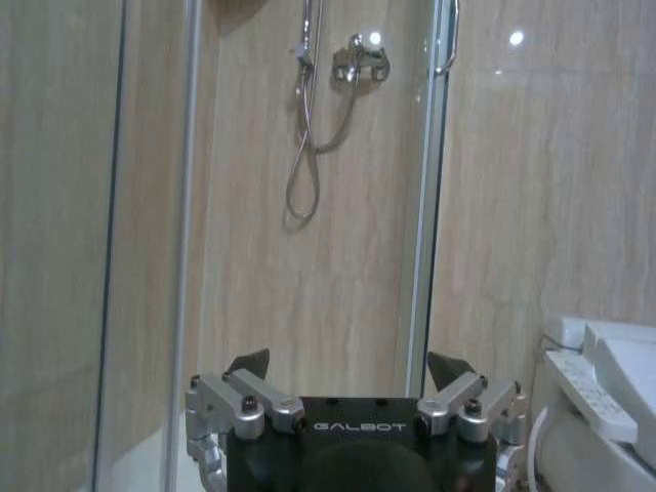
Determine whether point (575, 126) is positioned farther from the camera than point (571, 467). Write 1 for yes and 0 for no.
1
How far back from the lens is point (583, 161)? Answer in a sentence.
The depth of point (583, 161) is 106.4 centimetres.
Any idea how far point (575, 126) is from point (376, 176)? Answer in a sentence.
The real-world distance between point (575, 126) and point (376, 176) is approximately 64.4 centimetres.
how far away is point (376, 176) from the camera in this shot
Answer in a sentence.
The scene depth at point (376, 176) is 116.4 centimetres.
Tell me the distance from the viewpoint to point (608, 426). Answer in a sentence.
Relative to the camera, point (608, 426) sits at a depth of 62.4 centimetres.
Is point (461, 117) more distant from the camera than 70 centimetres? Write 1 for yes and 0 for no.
1
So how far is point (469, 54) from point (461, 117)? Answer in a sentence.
In the real scene, point (469, 54) and point (461, 117) are separated by 16.1 centimetres, point to point.
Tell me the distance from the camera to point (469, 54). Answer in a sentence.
The camera sees point (469, 54) at a depth of 113.4 centimetres.
